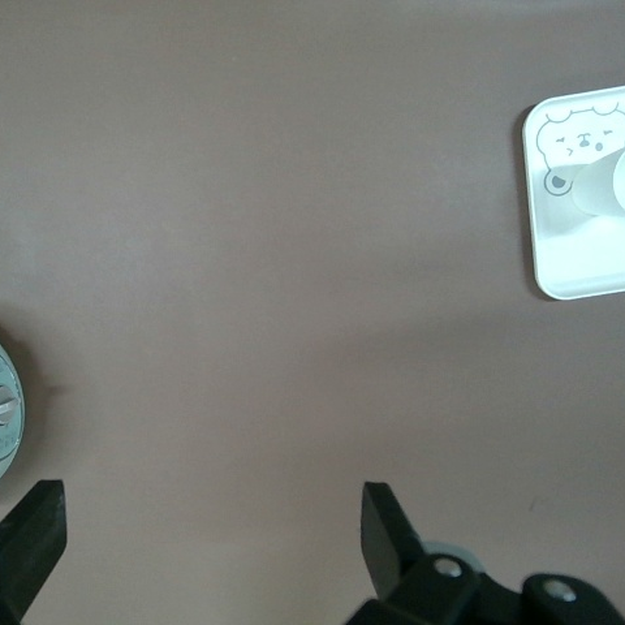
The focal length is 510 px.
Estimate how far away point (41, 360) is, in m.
0.60
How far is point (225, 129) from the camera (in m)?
0.56
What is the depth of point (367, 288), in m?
0.58
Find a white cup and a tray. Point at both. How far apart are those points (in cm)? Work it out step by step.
White cup: pixel (619, 185), depth ≈ 47.7 cm
Tray: pixel (586, 254), depth ≈ 56.6 cm
Gap across the image ≈ 6.2 cm
Depth gap = 56.6 - 47.7 = 8.9 cm
Total distance = √(gap across the image² + depth gap²) = √(6.2² + 8.9²) = 10.8 cm
